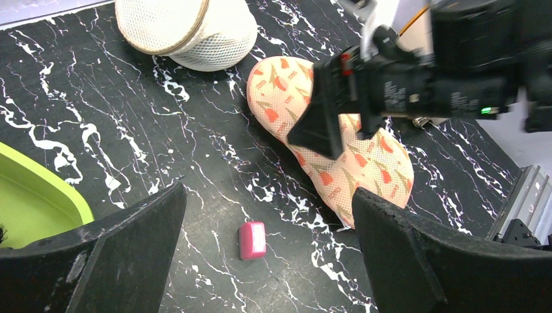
Is the cream pouch at (189, 26) in front of the spot at (110, 220), as seen from the camera?
no
Do you think the pink block at (252, 240) or the laundry bag at (377, 163) is closer to the camera?
The pink block is nearer.
Say the depth of the spot at (480, 127).
It's roughly 638 mm from the lens.
Camera-to-spot at (66, 137) range?
Maybe 339 mm.
Where along the depth axis is the spot at (168, 173), counting from the camera?
Roughly 364 mm from the viewpoint.
distance camera the spot at (449, 208)
Somewhere near 511 mm.
Which is farther from the spot the photo was taken from, the spot at (493, 178) or the spot at (424, 74)?
I'd go with the spot at (493, 178).
